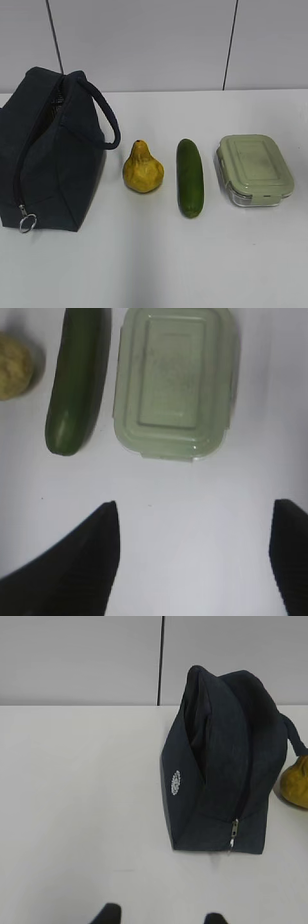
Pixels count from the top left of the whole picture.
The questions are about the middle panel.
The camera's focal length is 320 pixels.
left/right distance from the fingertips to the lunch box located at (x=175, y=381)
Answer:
1.2 centimeters left
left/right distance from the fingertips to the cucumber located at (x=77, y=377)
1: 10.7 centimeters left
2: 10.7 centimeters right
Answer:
1
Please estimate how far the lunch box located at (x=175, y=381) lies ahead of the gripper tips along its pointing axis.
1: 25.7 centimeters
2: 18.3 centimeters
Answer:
2
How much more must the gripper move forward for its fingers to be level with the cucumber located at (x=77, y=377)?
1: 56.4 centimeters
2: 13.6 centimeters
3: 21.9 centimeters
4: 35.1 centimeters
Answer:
3
